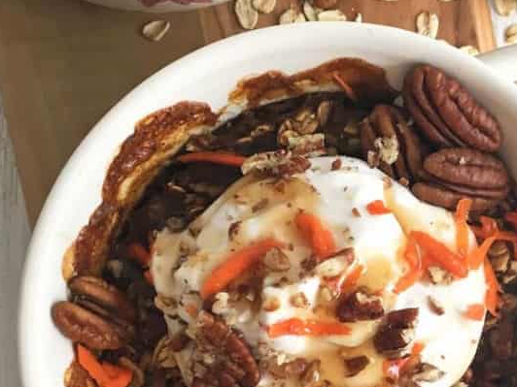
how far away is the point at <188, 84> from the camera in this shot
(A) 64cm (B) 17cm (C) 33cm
C
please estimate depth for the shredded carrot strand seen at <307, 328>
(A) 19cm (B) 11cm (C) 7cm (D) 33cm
D
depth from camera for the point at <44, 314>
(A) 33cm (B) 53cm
A
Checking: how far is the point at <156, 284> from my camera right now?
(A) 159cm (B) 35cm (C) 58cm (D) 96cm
B
